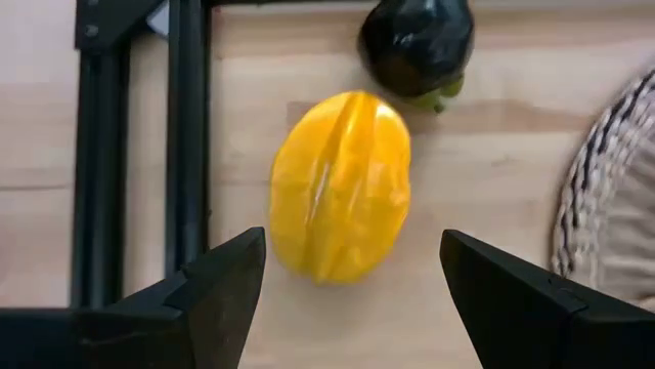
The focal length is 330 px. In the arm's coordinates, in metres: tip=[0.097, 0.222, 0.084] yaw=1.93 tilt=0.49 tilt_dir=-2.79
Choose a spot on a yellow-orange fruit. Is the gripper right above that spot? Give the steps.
Yellow-orange fruit: at (340, 201)
Where the gripper would land: (350, 241)
Error right in the image ≈ -0.006 m
Error up in the image ≈ 0.019 m
Image right, in the arm's axes = (cos(yaw), sin(yaw)) = (cos(1.93), sin(1.93)) = (-0.352, 0.936)
Image up, in the arm's axes = (-sin(yaw), cos(yaw)) = (-0.936, -0.352)
Move = error right × image right + error up × image up = -0.006 × (-0.352, 0.936) + 0.019 × (-0.936, -0.352) = (-0.016, -0.012) m
Target = tip + move = (0.097, 0.222) + (-0.016, -0.012) = (0.081, 0.210) m
Length of the move = √((-0.016)² + (-0.012)²) = 0.02000 m
Lined up (within 0.02 m)? 0.02000 ≥ 0.02, so no
